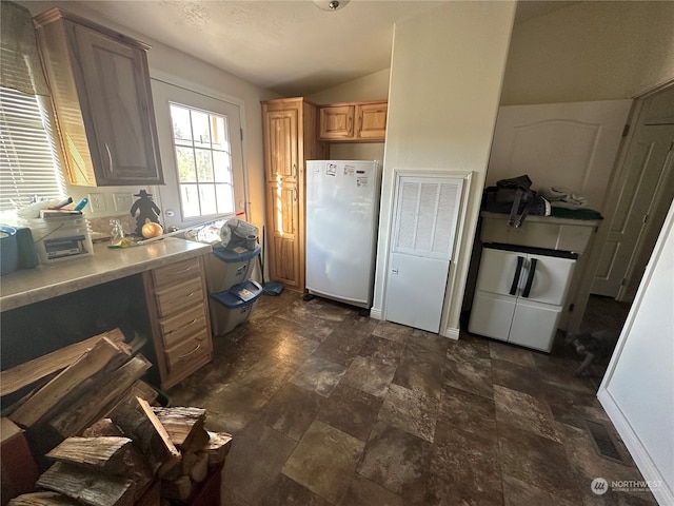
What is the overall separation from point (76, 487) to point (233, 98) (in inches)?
112

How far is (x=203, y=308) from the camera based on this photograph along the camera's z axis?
1.83 meters

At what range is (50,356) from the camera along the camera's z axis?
1.09m

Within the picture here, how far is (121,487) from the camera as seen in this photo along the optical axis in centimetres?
71

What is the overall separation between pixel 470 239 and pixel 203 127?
2.55m

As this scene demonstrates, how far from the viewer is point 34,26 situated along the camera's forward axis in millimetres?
1325

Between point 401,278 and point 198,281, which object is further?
point 401,278

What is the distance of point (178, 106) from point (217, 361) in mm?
2077

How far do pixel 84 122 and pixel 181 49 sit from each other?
1136 millimetres

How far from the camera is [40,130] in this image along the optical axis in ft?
4.82

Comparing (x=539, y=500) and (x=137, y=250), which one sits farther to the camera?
(x=137, y=250)

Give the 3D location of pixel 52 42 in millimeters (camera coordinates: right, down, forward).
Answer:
(-1440, -1062, 1326)

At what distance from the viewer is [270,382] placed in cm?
181

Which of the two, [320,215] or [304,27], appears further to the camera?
[320,215]

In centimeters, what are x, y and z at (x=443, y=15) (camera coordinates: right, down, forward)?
(78, -173, 191)

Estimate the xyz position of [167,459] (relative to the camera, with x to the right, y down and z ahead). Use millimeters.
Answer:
(-529, 644, 821)

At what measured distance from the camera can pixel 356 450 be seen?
1.38 m

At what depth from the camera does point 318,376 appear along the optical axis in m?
1.87

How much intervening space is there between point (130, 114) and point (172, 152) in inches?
23.4

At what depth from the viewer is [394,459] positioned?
4.41ft

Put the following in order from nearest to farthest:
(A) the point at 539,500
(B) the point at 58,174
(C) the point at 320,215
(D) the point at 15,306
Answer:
1. (D) the point at 15,306
2. (A) the point at 539,500
3. (B) the point at 58,174
4. (C) the point at 320,215

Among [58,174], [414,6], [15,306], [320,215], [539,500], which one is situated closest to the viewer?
[15,306]

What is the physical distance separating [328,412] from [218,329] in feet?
3.96
